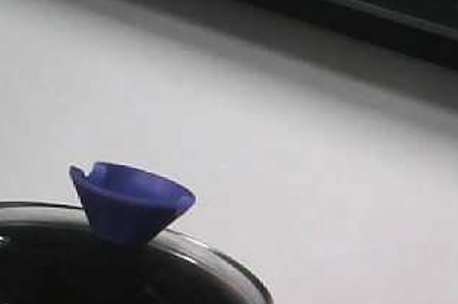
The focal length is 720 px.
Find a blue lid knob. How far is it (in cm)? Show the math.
Location: (130, 199)
Opposite edges: (77, 191), (176, 220)
Span in pixels = sqrt((176 - 77)^2 + (220 - 191)^2) = 103 px
Physical span: about 4.9 cm
Distance = focal length * physical span / span in pixels = 720 * 4.9 / 103 = 34.3 cm
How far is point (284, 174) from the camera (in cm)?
59.3
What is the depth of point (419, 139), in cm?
55.3
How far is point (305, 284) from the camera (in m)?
0.597
